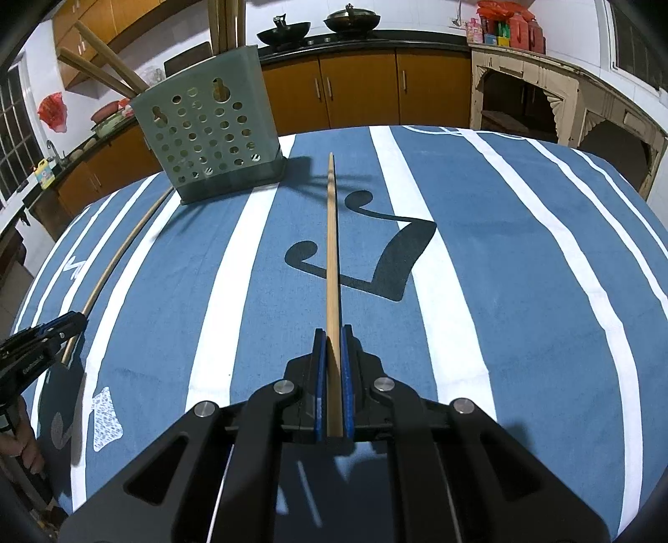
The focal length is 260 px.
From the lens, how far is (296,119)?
1.18 m

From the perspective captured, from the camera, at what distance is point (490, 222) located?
0.17m

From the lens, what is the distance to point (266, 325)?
5.51 inches

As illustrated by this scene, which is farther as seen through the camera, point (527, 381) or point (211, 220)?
point (211, 220)

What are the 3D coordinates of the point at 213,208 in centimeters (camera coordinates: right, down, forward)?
(-12.0, -6.3, 23.4)

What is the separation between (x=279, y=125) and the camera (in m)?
1.21

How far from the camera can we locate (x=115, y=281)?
0.619 ft

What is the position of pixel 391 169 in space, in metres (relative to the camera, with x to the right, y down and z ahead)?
(0.057, -0.099, 0.233)

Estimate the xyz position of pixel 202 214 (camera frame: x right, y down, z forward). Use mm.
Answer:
(-131, -57, 230)

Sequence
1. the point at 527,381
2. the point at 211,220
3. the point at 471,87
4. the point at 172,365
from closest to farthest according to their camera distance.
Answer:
the point at 527,381 → the point at 172,365 → the point at 211,220 → the point at 471,87

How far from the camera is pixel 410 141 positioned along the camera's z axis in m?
0.28

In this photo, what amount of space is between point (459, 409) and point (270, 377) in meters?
0.09

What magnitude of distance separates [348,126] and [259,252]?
50.90 inches

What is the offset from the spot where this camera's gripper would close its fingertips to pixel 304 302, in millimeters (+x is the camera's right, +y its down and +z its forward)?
(-18, -19, 18)

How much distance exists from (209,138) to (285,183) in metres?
0.09

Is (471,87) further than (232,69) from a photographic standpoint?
Yes

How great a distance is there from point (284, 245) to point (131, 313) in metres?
0.14

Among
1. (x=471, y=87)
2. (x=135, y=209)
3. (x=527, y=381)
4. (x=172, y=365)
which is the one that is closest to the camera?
(x=527, y=381)

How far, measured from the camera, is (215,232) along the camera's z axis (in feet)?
0.68

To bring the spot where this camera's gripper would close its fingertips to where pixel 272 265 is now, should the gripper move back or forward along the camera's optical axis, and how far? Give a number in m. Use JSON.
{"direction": "forward", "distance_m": 0.040}

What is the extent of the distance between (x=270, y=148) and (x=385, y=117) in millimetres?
1221

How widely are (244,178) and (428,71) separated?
4.157 feet

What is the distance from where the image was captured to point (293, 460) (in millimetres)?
91

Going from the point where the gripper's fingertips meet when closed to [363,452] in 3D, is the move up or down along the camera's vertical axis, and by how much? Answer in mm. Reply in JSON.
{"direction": "down", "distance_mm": 42}

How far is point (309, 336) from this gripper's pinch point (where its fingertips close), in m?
0.01

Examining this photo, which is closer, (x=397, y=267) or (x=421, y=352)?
(x=421, y=352)

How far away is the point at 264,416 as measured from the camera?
64 mm
